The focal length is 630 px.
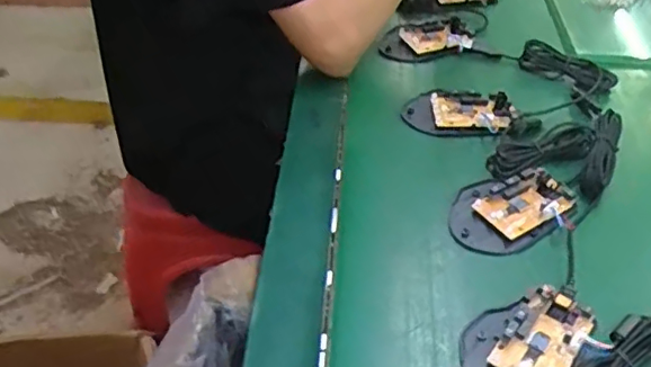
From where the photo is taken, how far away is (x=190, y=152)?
1.058 m

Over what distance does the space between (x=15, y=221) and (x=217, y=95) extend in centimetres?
115.2

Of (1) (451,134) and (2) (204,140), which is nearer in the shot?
(1) (451,134)

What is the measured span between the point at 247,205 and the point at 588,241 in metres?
0.876

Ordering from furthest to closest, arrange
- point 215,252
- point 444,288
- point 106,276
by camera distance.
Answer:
point 106,276
point 215,252
point 444,288

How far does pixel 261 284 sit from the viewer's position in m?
0.459

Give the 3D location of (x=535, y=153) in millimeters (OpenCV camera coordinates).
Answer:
(183, -26, 550)

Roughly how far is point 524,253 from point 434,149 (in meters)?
0.141

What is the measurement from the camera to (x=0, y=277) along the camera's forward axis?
5.175 feet

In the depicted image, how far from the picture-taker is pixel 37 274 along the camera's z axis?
4.938ft

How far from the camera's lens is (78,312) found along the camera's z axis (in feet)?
4.556

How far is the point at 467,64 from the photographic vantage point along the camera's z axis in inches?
26.73

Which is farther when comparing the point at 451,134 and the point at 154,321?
the point at 154,321

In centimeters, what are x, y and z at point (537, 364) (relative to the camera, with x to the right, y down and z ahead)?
(13.5, 11.5, 40.1)

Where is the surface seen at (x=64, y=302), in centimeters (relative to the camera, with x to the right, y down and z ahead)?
(-59.4, 27.1, 144.1)

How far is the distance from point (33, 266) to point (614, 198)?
55.64 inches

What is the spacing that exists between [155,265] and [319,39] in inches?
22.16

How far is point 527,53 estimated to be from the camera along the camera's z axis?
2.135ft

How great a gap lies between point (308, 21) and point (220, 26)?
0.140 meters

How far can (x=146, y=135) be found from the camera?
952 mm

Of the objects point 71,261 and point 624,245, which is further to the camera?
point 71,261

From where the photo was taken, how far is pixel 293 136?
1.873ft

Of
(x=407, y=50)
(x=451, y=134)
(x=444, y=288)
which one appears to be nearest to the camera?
(x=444, y=288)
